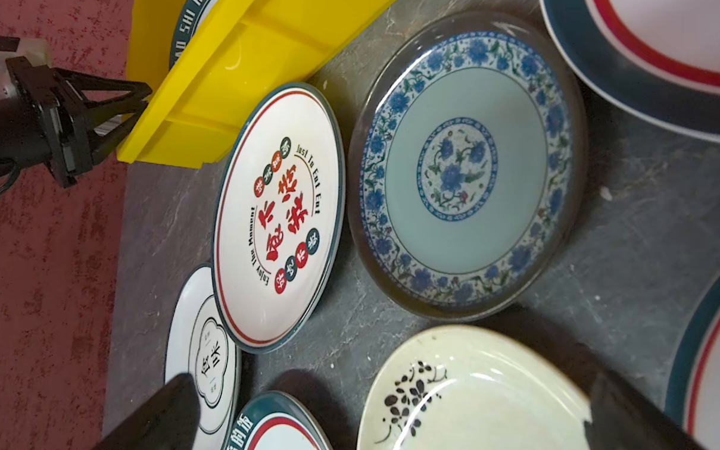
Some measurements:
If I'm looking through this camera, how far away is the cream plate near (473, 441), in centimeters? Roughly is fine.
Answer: 20 centimeters
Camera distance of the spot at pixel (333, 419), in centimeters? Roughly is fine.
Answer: 28 centimeters
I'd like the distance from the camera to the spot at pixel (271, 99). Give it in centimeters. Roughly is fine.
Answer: 35 centimeters
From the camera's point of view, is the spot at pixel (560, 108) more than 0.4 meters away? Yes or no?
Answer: no
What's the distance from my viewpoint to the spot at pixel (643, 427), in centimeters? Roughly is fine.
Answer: 8 centimeters
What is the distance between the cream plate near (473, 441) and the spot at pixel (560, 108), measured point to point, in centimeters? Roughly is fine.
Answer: 15 centimeters
